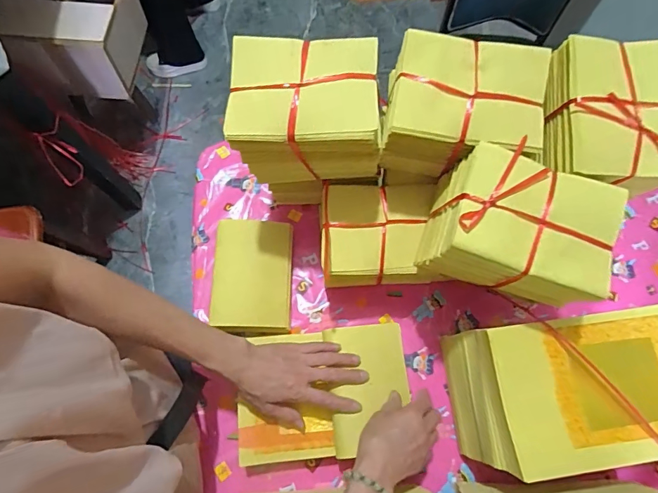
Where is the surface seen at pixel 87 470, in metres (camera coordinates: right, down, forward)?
(-0.152, 0.141, 0.255)

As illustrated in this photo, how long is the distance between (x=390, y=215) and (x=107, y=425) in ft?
1.254

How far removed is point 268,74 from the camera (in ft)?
1.421

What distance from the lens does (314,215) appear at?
0.666 m

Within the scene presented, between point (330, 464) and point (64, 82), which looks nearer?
point (330, 464)

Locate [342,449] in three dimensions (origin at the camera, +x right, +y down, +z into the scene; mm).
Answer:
(17, 250, 499)

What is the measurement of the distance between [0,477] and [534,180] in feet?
1.512

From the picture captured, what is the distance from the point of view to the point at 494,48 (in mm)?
433

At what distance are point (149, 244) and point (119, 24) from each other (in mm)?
686

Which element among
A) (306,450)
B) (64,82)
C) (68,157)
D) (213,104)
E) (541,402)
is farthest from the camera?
(213,104)

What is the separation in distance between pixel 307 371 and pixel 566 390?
0.298m

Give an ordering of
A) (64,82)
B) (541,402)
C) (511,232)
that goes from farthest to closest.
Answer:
(64,82), (541,402), (511,232)

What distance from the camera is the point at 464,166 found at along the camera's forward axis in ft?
1.462

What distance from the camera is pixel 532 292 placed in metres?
0.445

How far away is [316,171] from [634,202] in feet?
1.828

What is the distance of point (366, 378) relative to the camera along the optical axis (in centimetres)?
52.9

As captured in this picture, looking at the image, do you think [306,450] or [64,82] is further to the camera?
[64,82]

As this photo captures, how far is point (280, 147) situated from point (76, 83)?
3.488 ft

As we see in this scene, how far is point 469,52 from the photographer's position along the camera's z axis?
1.415 feet

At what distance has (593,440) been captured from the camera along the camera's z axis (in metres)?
0.435

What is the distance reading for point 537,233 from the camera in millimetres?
401

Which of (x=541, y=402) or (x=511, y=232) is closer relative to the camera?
(x=511, y=232)

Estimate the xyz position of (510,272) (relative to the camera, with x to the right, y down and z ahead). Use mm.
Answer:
(182, 26, 404)
